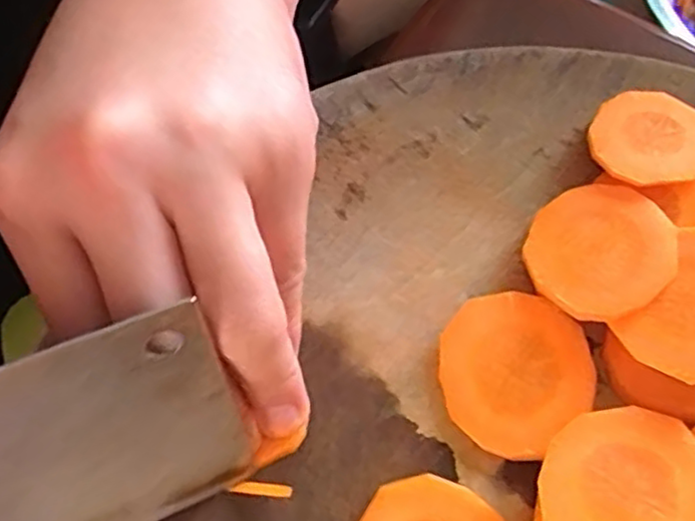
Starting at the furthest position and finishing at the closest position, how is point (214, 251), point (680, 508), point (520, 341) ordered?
point (520, 341), point (680, 508), point (214, 251)

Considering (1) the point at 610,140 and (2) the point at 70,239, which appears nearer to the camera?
(2) the point at 70,239

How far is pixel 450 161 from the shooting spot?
241mm

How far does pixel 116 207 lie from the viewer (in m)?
0.155

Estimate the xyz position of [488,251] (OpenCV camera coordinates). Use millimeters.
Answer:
(47, -3, 230)

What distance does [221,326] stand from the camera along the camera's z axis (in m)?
0.168

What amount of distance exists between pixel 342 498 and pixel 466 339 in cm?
6.0

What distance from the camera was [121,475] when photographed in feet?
0.606

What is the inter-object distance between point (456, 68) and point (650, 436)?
0.139 m

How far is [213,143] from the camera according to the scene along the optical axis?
159mm

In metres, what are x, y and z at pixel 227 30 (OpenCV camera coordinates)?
(-0.029, -0.056, 0.173)

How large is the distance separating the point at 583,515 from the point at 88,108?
0.518 ft

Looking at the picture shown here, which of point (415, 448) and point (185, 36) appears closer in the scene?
point (185, 36)

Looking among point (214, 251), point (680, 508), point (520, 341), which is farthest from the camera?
point (520, 341)

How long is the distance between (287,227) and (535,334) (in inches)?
3.26

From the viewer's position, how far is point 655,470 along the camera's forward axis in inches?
7.42

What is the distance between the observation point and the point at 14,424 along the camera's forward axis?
0.520 ft

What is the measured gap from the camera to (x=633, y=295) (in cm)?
20.1

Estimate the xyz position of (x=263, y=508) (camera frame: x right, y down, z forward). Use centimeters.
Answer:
(-2.5, 7.4, 20.9)

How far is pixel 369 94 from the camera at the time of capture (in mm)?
252

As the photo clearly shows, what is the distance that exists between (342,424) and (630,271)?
0.098m

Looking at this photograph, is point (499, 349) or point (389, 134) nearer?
point (499, 349)

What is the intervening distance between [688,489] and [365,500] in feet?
0.293
